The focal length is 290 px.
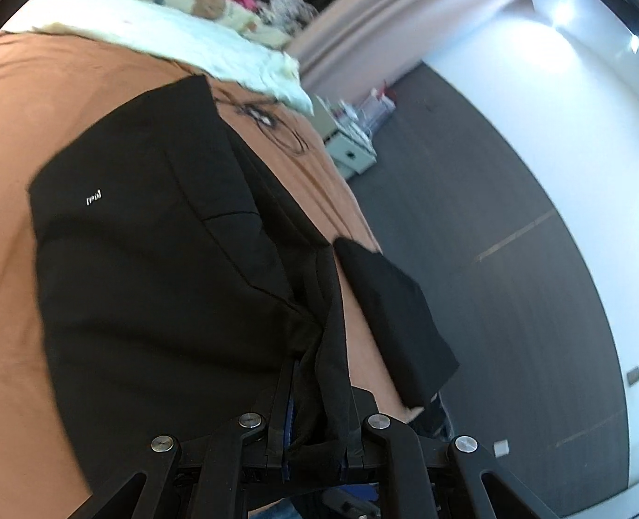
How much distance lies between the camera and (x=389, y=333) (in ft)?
1.788

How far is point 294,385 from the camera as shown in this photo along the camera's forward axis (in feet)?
0.280

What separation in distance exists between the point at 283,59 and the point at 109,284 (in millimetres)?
1240

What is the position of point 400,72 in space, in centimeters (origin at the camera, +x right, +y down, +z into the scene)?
(51.5, -121.1, 150.2)

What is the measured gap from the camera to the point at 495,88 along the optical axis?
1.225 metres

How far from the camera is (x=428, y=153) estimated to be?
1519 millimetres

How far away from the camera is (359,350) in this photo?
0.505 metres

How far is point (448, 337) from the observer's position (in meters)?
1.427

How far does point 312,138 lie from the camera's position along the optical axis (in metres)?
0.937

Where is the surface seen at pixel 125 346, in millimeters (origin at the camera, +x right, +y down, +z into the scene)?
(-110, 46, 129)

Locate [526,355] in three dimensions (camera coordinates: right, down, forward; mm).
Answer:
(1077, 461, 1136)

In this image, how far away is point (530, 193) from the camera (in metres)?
1.162

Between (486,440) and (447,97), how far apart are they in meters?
2.035

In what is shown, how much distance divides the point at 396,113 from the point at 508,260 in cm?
110.9

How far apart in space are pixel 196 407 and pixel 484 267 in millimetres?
1513

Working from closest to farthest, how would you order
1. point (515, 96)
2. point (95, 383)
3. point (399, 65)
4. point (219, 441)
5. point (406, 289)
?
point (219, 441) < point (95, 383) < point (406, 289) < point (515, 96) < point (399, 65)

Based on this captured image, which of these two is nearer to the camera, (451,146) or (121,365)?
(121,365)

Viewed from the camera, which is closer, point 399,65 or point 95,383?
point 95,383

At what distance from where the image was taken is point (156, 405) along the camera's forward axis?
12.5cm

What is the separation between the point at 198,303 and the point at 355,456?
0.112 meters

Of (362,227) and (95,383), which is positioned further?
(362,227)

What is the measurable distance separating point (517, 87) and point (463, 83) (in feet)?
1.135

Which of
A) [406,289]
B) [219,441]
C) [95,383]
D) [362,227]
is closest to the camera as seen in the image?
[219,441]
